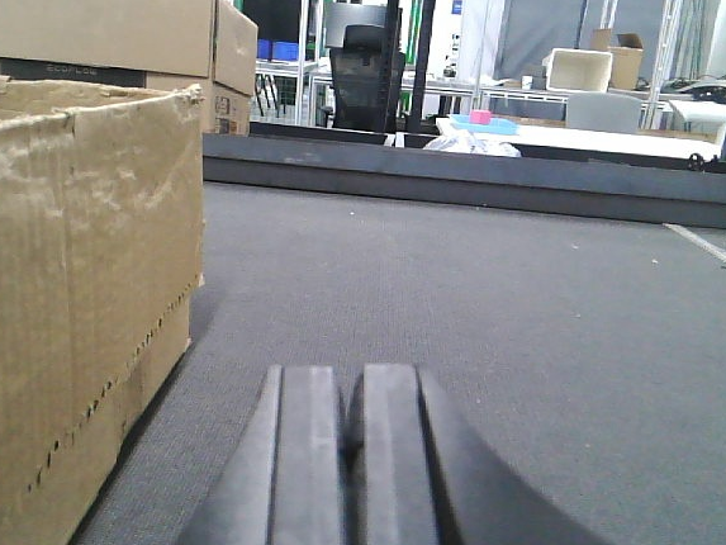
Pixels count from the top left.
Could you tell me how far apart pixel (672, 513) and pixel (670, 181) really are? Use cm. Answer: 86.8 centimetres
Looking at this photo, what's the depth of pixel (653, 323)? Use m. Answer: 0.611 metres
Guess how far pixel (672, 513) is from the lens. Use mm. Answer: 350 millimetres
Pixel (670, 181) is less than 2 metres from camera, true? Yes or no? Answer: yes
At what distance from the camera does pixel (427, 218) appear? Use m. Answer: 0.872 metres
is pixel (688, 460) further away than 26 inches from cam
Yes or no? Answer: no
